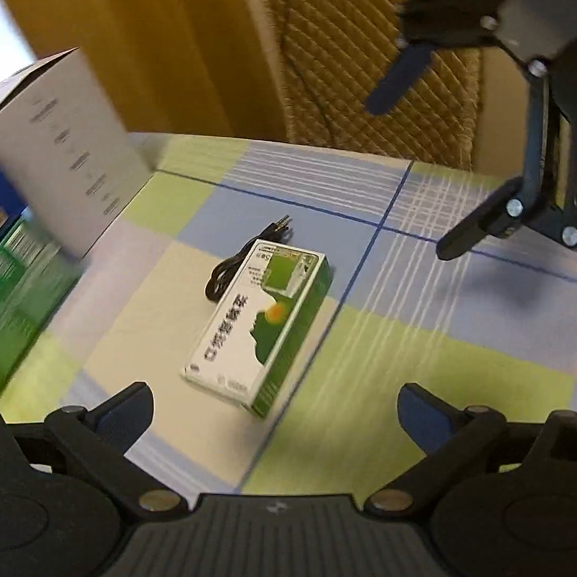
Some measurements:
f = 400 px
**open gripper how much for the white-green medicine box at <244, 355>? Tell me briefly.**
Looks like 6.0 centimeters.

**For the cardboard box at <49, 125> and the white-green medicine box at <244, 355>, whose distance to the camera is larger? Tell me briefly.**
The cardboard box is farther.

